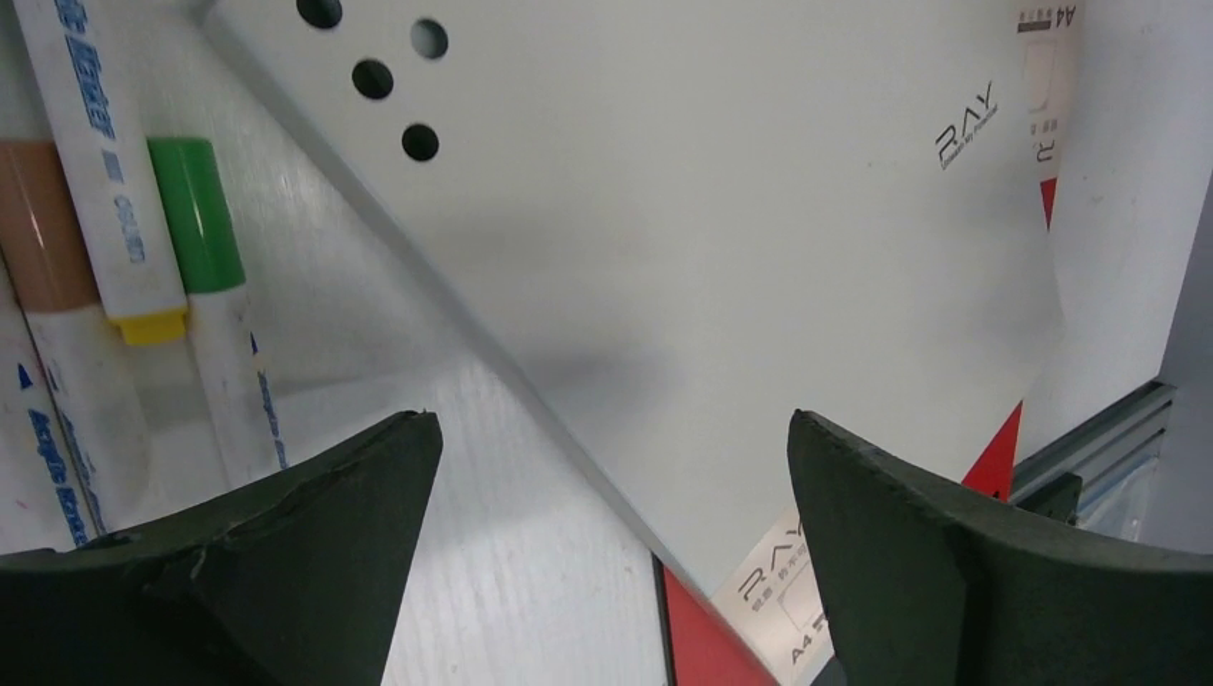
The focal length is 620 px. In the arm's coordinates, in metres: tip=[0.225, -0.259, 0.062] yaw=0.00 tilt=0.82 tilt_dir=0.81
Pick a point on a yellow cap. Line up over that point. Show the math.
Yellow cap: pixel (149, 329)
Spot straight below the gripper: (562, 398)
Gap right in the picture ≈ -0.085 m
Gap up in the picture ≈ 0.030 m
Picture right, in the arm's axes = (cos(yaw), sin(yaw)) = (cos(0.00), sin(0.00)) = (1.000, 0.000)
Picture up, in the arm's axes = (-sin(yaw), cos(yaw)) = (0.000, 1.000)
Move = gap right · picture right + gap up · picture up = -0.085 · (1.000, 0.000) + 0.030 · (0.000, 1.000) = (-0.085, 0.030) m
Target = tip + move = (0.225, -0.259) + (-0.085, 0.030) = (0.140, -0.229) m
Length of the move = √((-0.085)² + 0.030²) = 0.090 m
Lined up to begin with (within 0.02 m)? 0.090 ≥ 0.02, so no
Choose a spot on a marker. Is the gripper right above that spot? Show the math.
Marker: pixel (69, 36)
Spot straight below the gripper: (562, 398)
Gap right in the picture ≈ -0.086 m
Gap up in the picture ≈ 0.082 m
Picture right, in the arm's axes = (cos(yaw), sin(yaw)) = (cos(0.00), sin(0.00)) = (1.000, 0.000)
Picture up, in the arm's axes = (-sin(yaw), cos(yaw)) = (0.000, 1.000)
Move = gap right · picture right + gap up · picture up = -0.086 · (1.000, 0.000) + 0.082 · (0.000, 1.000) = (-0.086, 0.082) m
Target = tip + move = (0.225, -0.259) + (-0.086, 0.082) = (0.139, -0.177) m
Length of the move = √((-0.086)² + 0.082²) = 0.119 m
Lined up (within 0.02 m)? 0.119 ≥ 0.02, so no
